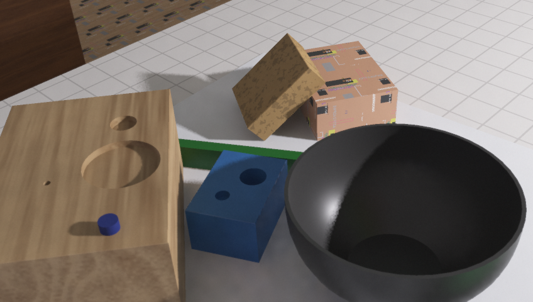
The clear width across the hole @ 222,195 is 1.0 centimetres.
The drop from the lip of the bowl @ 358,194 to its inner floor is 6.4 centimetres.
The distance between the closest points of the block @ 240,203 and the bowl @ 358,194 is 2.1 centimetres.
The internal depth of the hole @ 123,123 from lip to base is 0.5 centimetres.
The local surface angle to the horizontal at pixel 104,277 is 90°.
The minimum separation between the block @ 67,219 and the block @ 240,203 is 0.5 centimetres.
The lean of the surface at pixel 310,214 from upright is 33°.
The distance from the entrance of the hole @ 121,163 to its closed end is 0.5 centimetres.
